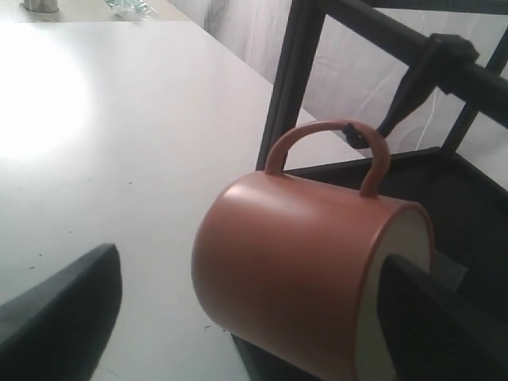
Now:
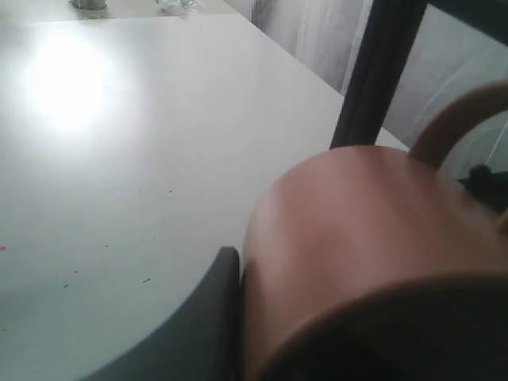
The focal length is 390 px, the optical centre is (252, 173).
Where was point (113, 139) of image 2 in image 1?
[71, 136]
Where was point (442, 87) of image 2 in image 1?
[373, 92]
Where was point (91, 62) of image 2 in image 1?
[45, 63]
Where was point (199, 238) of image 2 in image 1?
[158, 224]
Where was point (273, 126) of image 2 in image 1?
[225, 125]
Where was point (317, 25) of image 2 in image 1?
[265, 35]
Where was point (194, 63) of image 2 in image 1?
[148, 67]
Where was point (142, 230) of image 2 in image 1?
[103, 218]
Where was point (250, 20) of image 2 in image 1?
[203, 28]
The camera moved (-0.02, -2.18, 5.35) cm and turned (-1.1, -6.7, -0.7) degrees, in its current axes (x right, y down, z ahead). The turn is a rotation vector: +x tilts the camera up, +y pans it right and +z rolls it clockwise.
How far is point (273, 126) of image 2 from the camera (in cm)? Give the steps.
Match in image 1: (225, 125)
Lens distortion: small
With the camera's turn undone = (225, 125) rotated by (1.1, 6.7, 0.7) degrees = (271, 117)
Parallax in y = 117 - 126 = -9 px, too small to triangulate
Depth by eye ~ 63.5 cm
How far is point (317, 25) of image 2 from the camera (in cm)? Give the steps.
Match in image 1: (265, 35)
Lens distortion: small
With the camera's turn undone = (265, 35) rotated by (1.1, 6.7, 0.7) degrees = (313, 25)
Parallax in x = 313 - 317 = -4 px, too small to triangulate
Depth by eye ~ 95.0 cm
